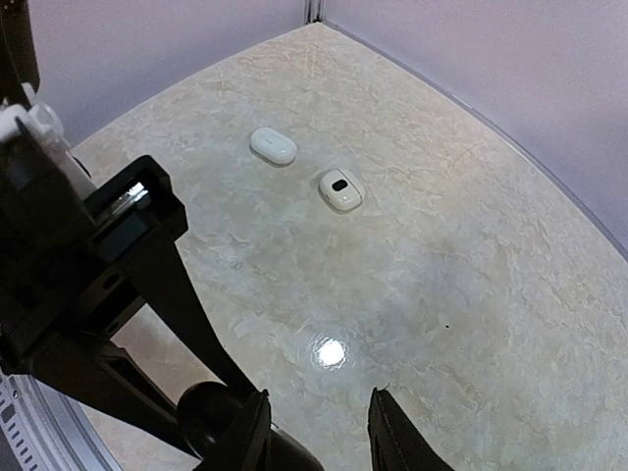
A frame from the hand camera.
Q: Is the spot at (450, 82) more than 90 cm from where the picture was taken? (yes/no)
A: No.
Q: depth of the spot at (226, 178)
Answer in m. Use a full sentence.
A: The spot at (226, 178) lies at roughly 0.410 m from the camera.
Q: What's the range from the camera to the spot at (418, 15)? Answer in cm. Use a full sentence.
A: In this image, the depth of the spot at (418, 15) is roughly 49.4 cm.
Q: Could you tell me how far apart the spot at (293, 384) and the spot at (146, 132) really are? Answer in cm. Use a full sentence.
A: The 3D distance between the spot at (293, 384) and the spot at (146, 132) comes to 39.9 cm.
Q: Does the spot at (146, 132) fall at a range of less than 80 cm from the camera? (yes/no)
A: Yes.
